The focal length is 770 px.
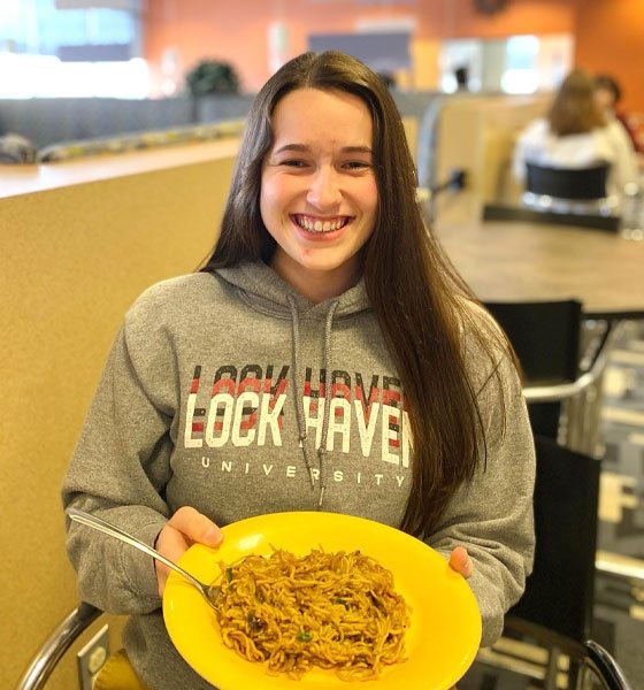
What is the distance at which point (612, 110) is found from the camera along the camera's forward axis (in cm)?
593

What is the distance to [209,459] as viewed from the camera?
1.04 m

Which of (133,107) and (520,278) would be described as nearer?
(520,278)

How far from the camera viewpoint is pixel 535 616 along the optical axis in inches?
47.5

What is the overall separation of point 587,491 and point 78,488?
2.36 feet

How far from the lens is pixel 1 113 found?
5766mm

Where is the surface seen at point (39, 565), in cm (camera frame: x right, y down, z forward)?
(-52, 41, 142)

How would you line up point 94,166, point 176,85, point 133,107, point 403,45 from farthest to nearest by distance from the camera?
point 176,85 → point 403,45 → point 133,107 → point 94,166

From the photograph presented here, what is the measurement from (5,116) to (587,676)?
584 centimetres

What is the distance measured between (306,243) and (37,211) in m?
0.53

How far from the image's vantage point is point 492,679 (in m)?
1.89

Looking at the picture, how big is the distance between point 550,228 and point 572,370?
115 centimetres

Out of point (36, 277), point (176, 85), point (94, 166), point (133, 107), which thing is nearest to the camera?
point (36, 277)

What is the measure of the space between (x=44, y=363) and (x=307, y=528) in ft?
2.08

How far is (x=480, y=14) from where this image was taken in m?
9.77

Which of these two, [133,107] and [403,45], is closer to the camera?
[133,107]

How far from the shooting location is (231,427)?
105cm

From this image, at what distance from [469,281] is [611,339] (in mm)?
422

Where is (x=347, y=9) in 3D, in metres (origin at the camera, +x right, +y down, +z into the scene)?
(0.35, -4.54, 10.45)

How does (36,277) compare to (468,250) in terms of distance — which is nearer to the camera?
(36,277)

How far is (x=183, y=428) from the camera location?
106 cm

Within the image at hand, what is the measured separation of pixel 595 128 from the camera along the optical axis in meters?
4.58

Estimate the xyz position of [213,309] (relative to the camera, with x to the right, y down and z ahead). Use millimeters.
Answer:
(-157, -51, 1119)
